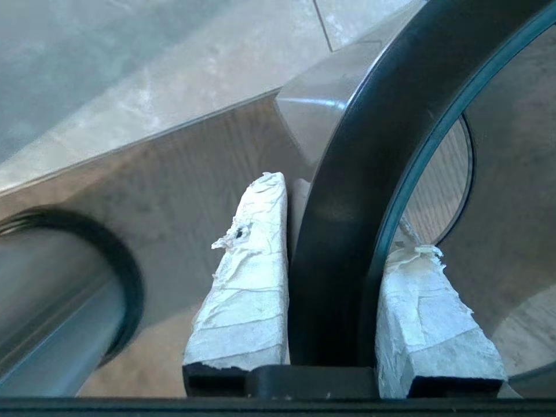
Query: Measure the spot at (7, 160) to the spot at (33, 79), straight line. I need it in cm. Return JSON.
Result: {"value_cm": 11.0}
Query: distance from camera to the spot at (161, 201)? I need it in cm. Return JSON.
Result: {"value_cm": 52.2}
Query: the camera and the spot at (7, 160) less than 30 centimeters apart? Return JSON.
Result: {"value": false}
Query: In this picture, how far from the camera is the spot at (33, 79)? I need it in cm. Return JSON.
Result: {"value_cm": 48.6}
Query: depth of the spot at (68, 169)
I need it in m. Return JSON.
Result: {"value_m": 0.505}
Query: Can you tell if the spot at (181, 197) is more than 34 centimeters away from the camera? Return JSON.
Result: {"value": true}
